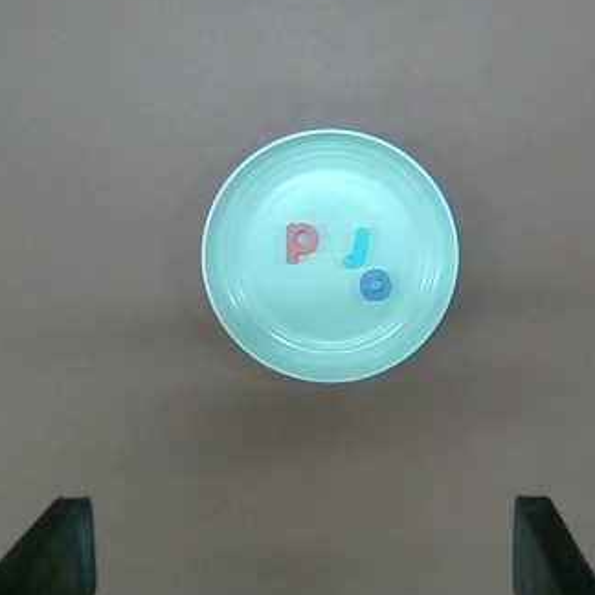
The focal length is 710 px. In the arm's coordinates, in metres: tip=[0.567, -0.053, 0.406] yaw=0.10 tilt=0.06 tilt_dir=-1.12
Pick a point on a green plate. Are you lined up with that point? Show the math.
Green plate: at (331, 245)
Going straight down, the gripper lands at: (327, 247)
Gap right in the picture ≈ 0.003 m
Gap up in the picture ≈ 0.002 m
Picture right, in the arm's axes = (cos(yaw), sin(yaw)) = (cos(0.10), sin(0.10)) = (0.995, 0.100)
Picture up, in the arm's axes = (-sin(yaw), cos(yaw)) = (-0.100, 0.995)
Move = gap right · picture right + gap up · picture up = 0.003 · (0.995, 0.100) + 0.002 · (-0.100, 0.995) = (0.003, 0.002) m
New position = tip + move = (0.567, -0.053) + (0.003, 0.002) = (0.570, -0.051) m
Length of the move = √(0.003² + 0.002²) = 0.004 m
Lined up (within 0.02 m)? 0.004 < 0.02, so yes
